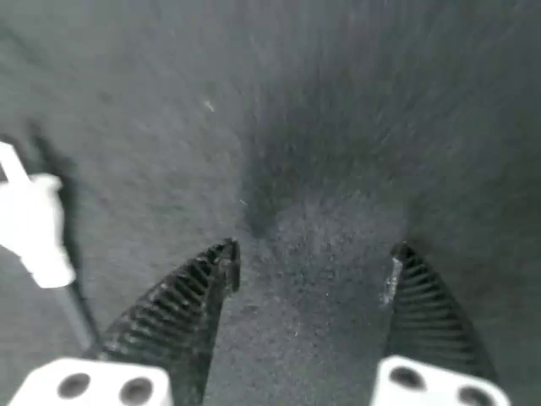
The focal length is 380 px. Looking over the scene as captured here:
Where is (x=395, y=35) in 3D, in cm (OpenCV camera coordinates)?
(3.6, -4.5, 10.8)

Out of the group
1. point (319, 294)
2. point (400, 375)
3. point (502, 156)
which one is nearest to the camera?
point (400, 375)

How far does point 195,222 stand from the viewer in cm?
13.3

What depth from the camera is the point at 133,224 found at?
133 mm

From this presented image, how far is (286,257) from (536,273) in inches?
3.54

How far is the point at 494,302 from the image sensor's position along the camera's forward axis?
14.3 cm

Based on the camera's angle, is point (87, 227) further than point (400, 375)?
Yes

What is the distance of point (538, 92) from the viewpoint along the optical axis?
113 millimetres

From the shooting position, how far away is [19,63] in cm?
11.2

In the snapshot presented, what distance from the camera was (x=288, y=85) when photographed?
11.4cm

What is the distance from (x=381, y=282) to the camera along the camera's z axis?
0.141 metres

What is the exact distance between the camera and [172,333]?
0.089 metres

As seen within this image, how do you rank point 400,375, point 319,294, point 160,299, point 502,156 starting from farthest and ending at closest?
point 319,294 > point 502,156 > point 160,299 > point 400,375

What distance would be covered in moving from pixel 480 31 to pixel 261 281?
0.104 m

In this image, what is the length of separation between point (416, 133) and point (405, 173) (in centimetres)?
1.3

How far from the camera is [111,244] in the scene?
0.448 feet

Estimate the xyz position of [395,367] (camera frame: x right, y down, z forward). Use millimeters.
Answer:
(25, 33, 76)

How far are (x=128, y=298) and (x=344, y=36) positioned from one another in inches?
4.64

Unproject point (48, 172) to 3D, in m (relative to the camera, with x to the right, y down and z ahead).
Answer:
(-0.071, -0.008, 0.126)

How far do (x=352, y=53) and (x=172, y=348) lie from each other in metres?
0.090

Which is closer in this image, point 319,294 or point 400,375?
point 400,375

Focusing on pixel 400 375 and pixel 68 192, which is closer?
pixel 400 375

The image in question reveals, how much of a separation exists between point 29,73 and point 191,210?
6.3cm
